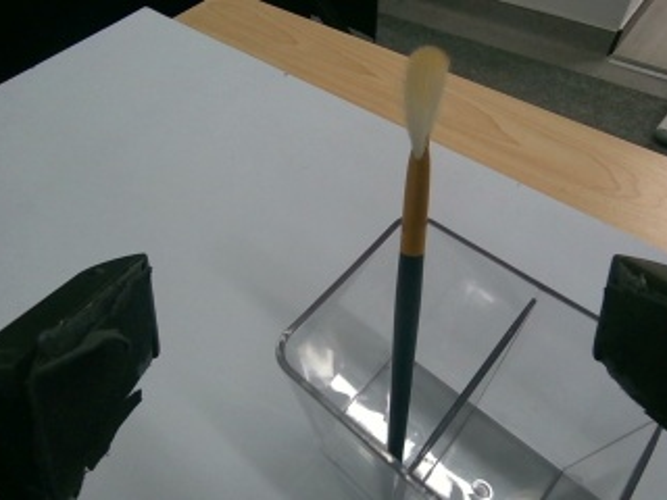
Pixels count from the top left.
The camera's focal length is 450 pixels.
In this image, the depth of the brush near <409, 303> is roughly 139 mm.
From the look of it, the surface at <269, 411> is 206 mm from the camera.
The brush near <409, 303> and the surface at <376, 344> are 50 mm apart.
Between the surface at <301, 142> and the surface at <301, 228>, the more distant from the lens is the surface at <301, 142>.
